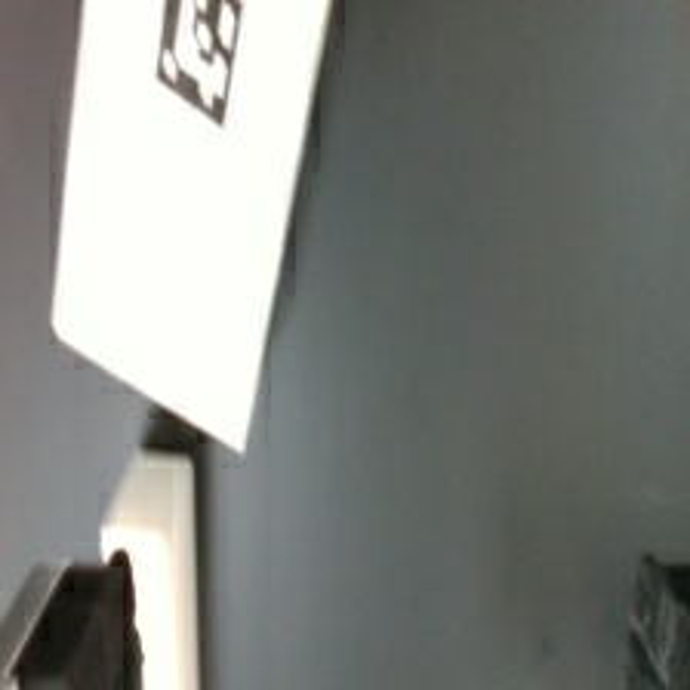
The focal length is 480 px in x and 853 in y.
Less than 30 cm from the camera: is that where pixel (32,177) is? yes
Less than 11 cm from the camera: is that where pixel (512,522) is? no
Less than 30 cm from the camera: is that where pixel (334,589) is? yes
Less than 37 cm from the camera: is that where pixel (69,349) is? yes
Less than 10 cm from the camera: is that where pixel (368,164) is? no
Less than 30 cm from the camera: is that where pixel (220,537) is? yes
